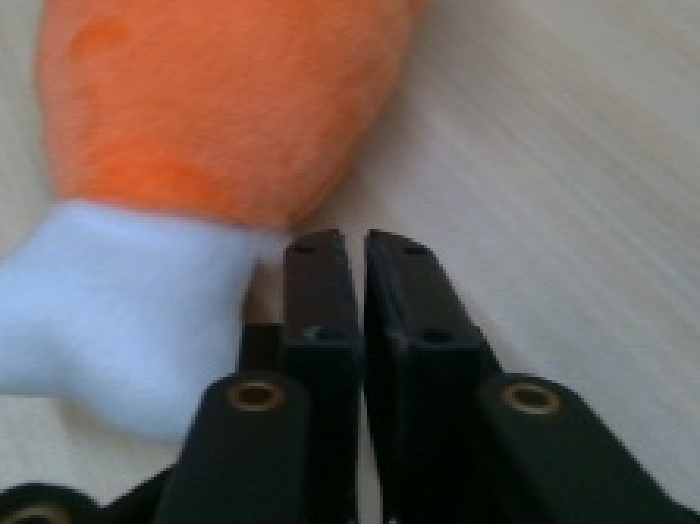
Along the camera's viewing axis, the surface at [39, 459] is twelve centimetres out.
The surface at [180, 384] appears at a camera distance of nine centimetres.
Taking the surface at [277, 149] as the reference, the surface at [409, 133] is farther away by four centimetres.
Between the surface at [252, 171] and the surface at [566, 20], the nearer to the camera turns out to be the surface at [252, 171].
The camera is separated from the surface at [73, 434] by twelve centimetres.
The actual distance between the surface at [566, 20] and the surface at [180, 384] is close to twelve centimetres.
